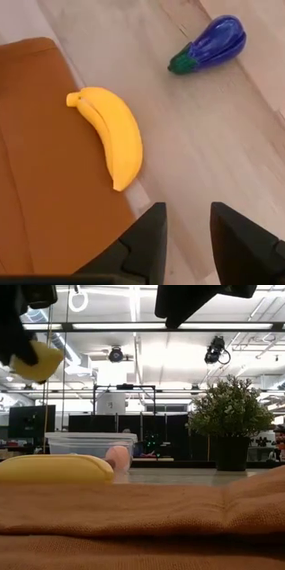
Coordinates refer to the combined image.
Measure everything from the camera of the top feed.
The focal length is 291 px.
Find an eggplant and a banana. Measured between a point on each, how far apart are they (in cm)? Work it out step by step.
Eggplant: at (210, 44), depth ≈ 25.3 cm
Banana: at (111, 135), depth ≈ 24.4 cm
Offset in the image plane ≈ 11.7 cm
Depth offset = 25.3 − 24.4 = 0.9 cm
Total distance = √(offset in the image plane² + depth offset²) = √(11.7² + 0.9²) = 11.7 cm
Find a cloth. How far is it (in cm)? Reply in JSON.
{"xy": [13, 171], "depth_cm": 26.2}
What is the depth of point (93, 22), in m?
0.289
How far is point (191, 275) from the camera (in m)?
0.251
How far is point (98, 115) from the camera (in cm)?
24.5
